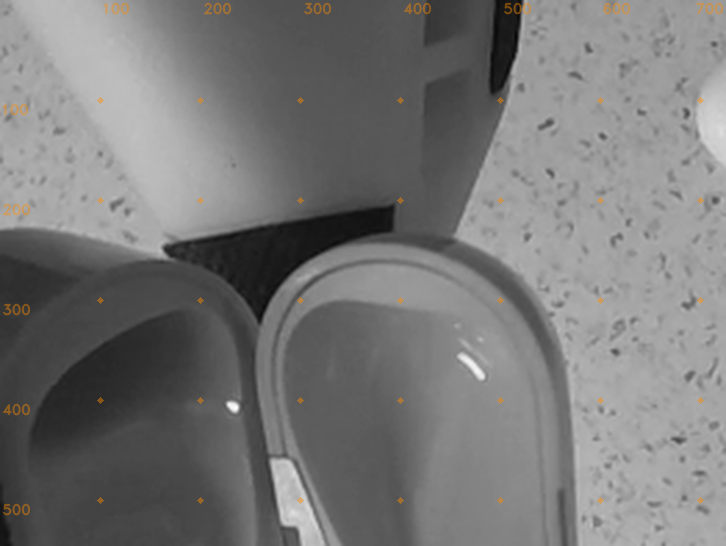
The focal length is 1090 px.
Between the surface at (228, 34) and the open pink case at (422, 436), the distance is 5 cm.
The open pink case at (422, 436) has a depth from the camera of 8 cm.
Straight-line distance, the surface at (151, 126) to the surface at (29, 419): 5 cm.
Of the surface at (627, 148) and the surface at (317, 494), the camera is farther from the surface at (627, 148).
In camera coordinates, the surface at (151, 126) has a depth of 11 cm.
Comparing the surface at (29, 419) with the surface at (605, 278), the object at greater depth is the surface at (605, 278).
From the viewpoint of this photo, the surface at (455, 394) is 8 cm away.
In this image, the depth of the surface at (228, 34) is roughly 10 cm.
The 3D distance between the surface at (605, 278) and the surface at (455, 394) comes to 19 cm.
